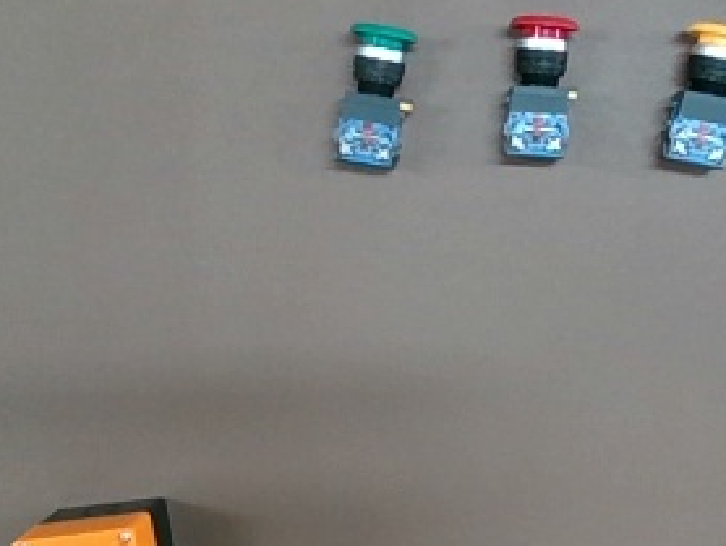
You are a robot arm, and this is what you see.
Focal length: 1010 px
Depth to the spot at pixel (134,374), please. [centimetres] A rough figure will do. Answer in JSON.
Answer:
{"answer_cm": 63}
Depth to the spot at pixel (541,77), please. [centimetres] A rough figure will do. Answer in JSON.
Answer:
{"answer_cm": 57}
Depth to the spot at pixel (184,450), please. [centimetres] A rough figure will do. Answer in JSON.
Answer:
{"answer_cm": 63}
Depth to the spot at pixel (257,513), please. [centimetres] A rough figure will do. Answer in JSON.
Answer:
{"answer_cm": 63}
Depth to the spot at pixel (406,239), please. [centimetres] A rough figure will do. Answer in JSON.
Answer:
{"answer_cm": 61}
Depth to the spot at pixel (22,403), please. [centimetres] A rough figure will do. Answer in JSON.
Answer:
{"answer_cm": 64}
